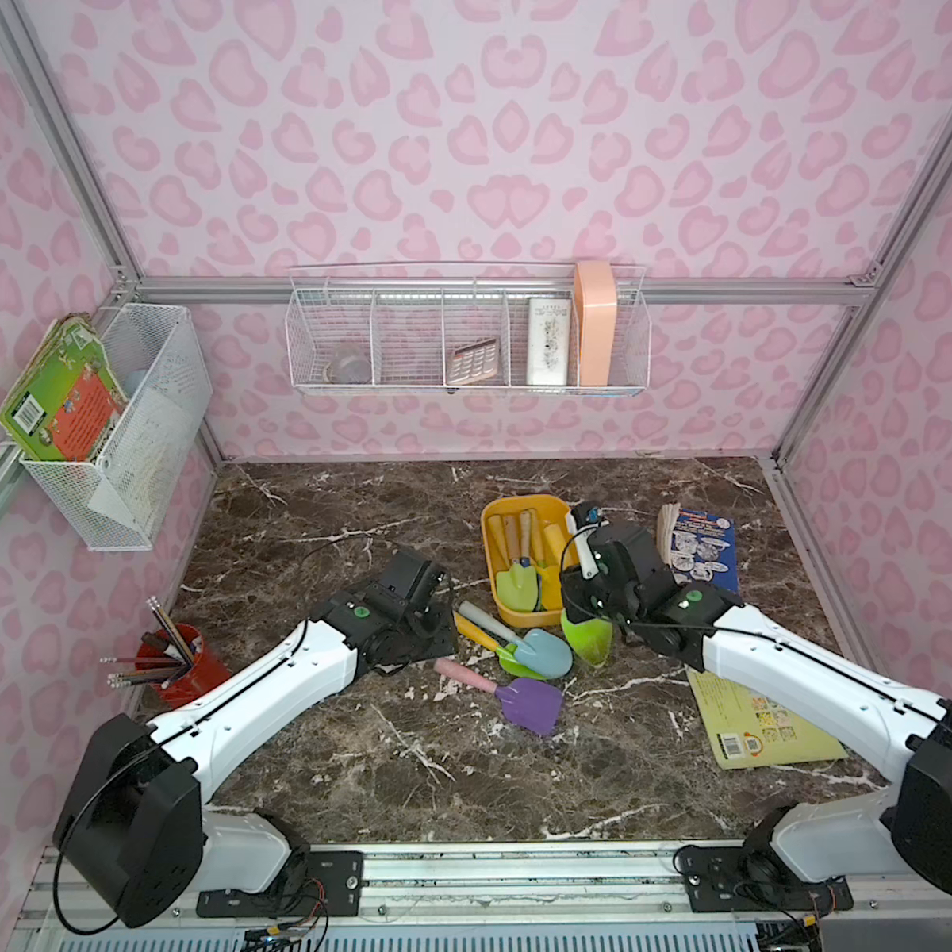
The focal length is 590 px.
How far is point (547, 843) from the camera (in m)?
0.782
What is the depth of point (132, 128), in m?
0.812
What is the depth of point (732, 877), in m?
0.746
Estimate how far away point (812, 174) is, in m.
0.863
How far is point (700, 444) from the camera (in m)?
1.261
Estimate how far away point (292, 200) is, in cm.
89.0
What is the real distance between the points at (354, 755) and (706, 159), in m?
0.994
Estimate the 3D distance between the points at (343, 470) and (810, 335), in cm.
91.6
